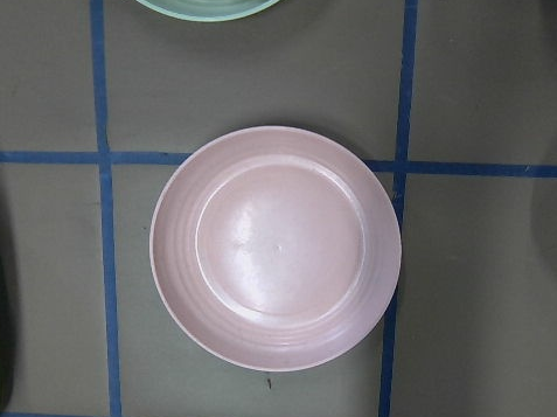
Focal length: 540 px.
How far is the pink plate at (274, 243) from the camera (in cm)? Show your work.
Physical span ≈ 20.3 cm
Edges: (151, 248), (399, 248)
Span in pixels = 399 − 151 = 248 px
Depth = focal length × physical span / span in pixels = 540 × 20.3 / 248 = 44.2 cm
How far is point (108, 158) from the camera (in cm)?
44.7
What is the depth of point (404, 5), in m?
0.416
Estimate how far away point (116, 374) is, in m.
0.489
